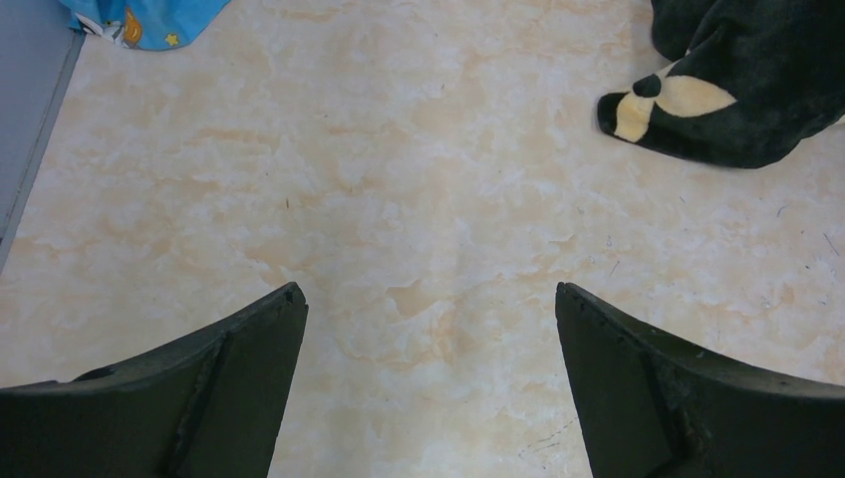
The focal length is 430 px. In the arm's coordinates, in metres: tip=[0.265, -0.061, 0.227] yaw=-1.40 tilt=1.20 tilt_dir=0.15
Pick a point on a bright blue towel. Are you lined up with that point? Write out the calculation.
Bright blue towel: pixel (139, 24)
Where the gripper would land if lowered straight down: (409, 347)
Error right in the picture ~ -0.253 m
Error up in the picture ~ 0.278 m
Picture right, in the arm's axes = (cos(yaw), sin(yaw)) = (cos(-1.40), sin(-1.40)) = (0.170, -0.985)
Picture up, in the arm's axes = (-sin(yaw), cos(yaw)) = (0.985, 0.170)
Move = error right * picture right + error up * picture up = -0.253 * (0.170, -0.985) + 0.278 * (0.985, 0.170) = (0.231, 0.296) m
Target = tip + move = (0.265, -0.061) + (0.231, 0.296) = (0.496, 0.235) m
Length of the move = sqrt(0.231**2 + 0.296**2) = 0.375 m
Lined up (within 0.02 m)? 0.375 >= 0.02, so no
